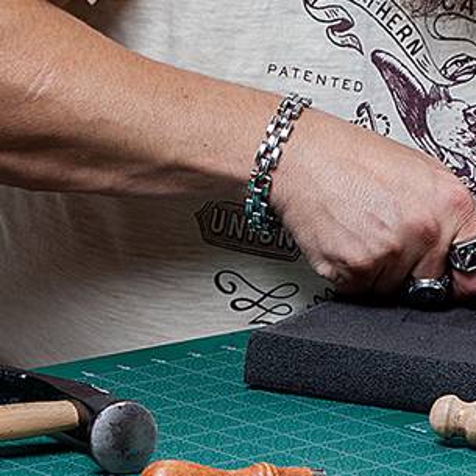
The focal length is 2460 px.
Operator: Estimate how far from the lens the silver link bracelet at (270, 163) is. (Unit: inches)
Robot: 60.3
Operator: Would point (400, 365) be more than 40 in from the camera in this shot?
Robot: Yes.
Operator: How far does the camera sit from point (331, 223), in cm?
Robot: 154.0
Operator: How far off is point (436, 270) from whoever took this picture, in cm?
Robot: 156.1
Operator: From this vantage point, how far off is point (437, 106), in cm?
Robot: 168.1
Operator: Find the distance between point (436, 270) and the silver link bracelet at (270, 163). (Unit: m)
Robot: 0.127
